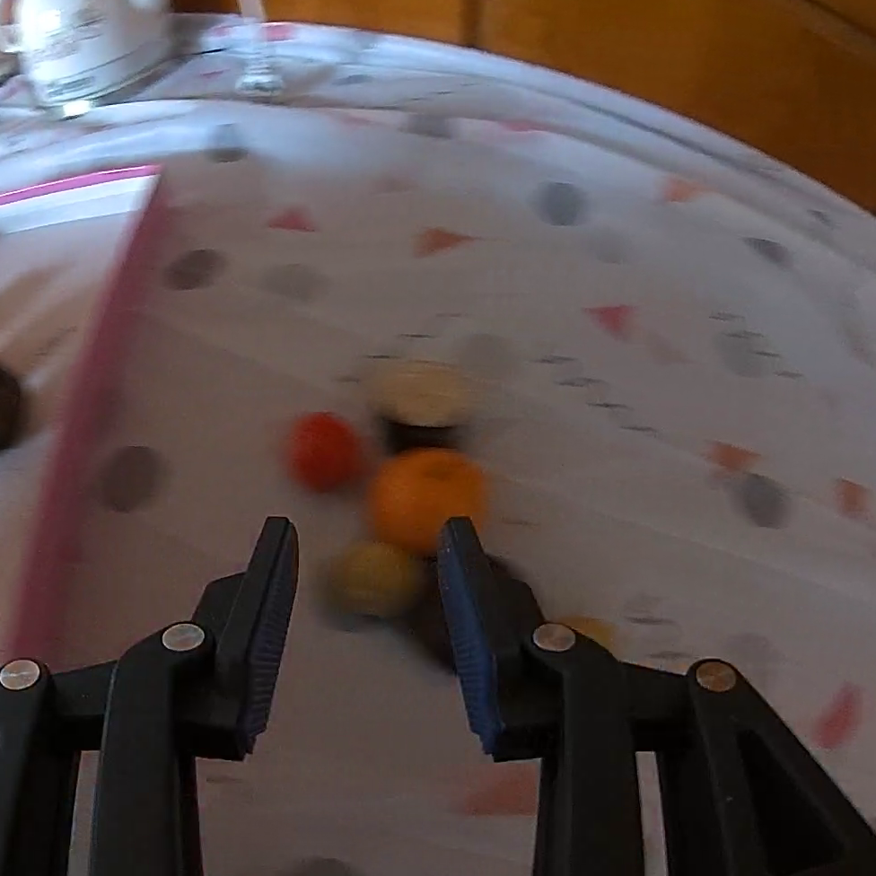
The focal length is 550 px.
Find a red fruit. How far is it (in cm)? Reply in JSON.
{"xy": [322, 450], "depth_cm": 19.9}
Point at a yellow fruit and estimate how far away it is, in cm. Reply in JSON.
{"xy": [373, 576], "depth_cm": 16.9}
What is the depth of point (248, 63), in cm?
43.8
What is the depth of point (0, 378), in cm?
20.3
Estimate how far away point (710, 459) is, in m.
0.21
